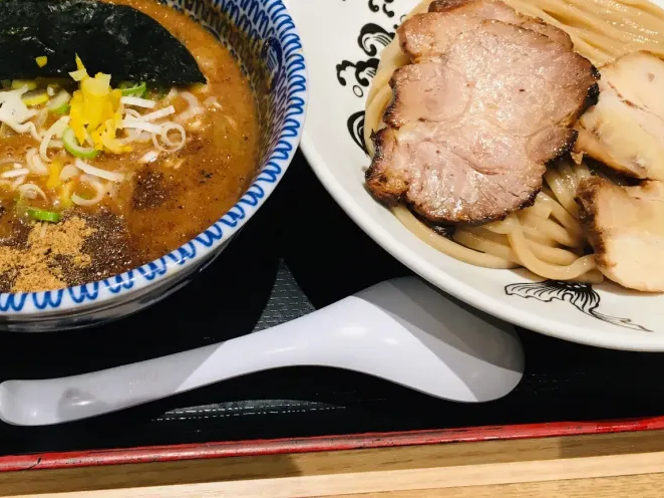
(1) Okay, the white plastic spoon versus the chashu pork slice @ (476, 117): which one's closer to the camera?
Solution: white plastic spoon
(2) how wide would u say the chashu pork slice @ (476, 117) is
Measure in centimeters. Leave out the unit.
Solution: 7.0
